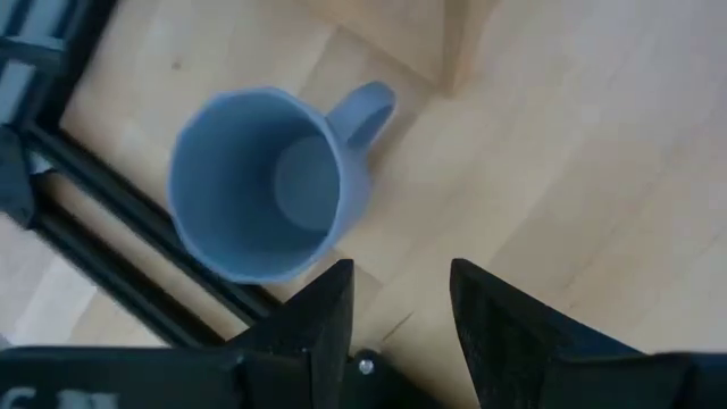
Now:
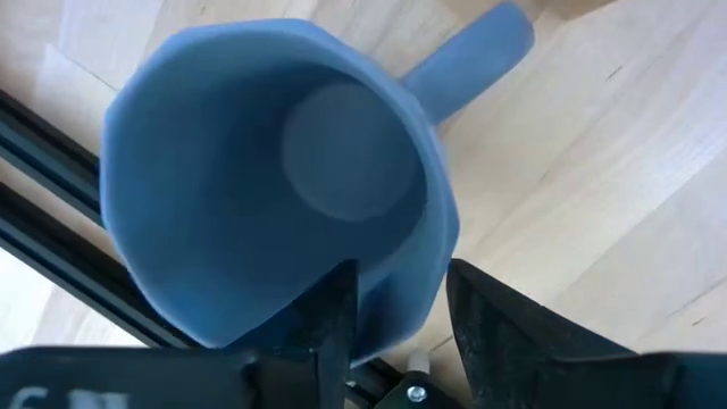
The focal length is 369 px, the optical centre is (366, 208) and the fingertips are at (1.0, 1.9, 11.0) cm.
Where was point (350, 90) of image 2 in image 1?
[315, 139]
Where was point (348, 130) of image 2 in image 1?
[316, 165]
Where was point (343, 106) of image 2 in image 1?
[312, 150]
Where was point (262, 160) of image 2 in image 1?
[259, 185]
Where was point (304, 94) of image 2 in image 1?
[288, 143]
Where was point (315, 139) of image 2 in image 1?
[295, 172]
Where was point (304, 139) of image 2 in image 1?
[288, 172]
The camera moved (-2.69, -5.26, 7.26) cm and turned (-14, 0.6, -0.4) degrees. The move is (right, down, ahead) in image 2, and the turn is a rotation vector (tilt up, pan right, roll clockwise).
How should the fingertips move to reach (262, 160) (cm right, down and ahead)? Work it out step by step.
Same point in image 1: (259, 185)
Lens distortion: small
Without the rotation = (259, 185) rotated by (14, -0.6, 0.4) degrees = (250, 90)
Disparity in y = 90 − 160 = -70 px
Pixels from centre = 90 − 208 = -118 px
Depth = (focal length × move down − pixels from centre × move ahead) / disparity = (369 × (-5.26) − (-118) × 7.26) / (-70) = (-1940.94 − (-856.68)) / (-70) = -1084.26 / (-70) = 15.5 cm
Right of the camera = (x − centre x) × depth / focal length = (262 − 366) × 15.5 / 369 = -4.4 cm
Down from the camera = (y − centre y) × depth / focal length = (160 − 208) × 15.5 / 369 = -2.0 cm
From the fingertips = (right, down, depth) − fingertips = (-4.4, -2.0, 15.5) − (1.0, 1.9, 11.0) = (-5.4, -3.9, 4.5) cm
Would closing now pinch that exact spot? no
